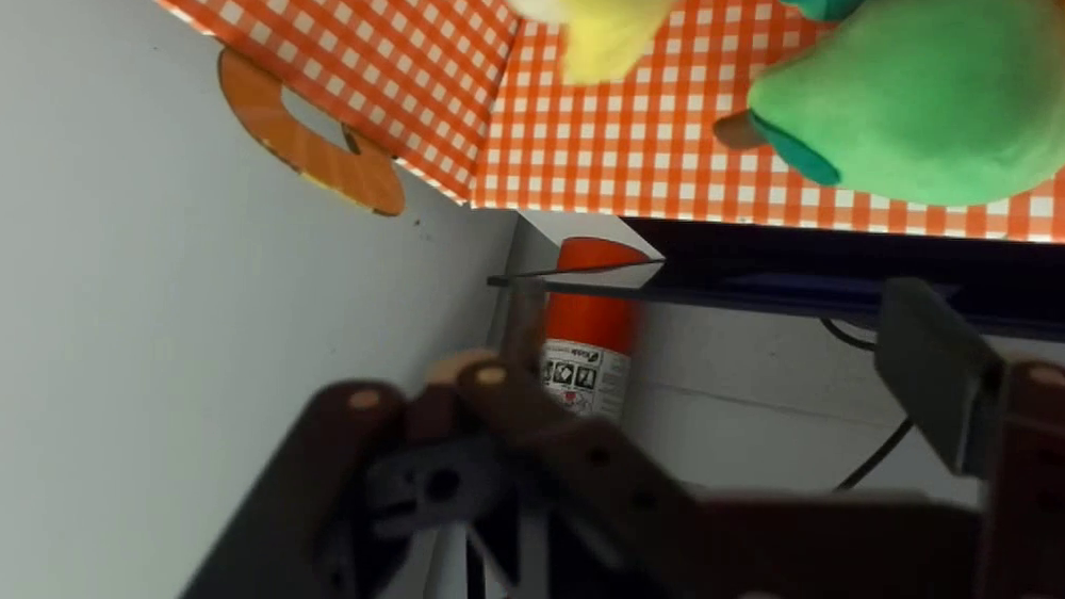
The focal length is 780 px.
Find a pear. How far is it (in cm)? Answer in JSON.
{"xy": [926, 112], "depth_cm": 18.1}
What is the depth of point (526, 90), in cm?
30.7
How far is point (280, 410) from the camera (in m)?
0.565
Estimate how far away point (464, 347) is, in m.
0.768
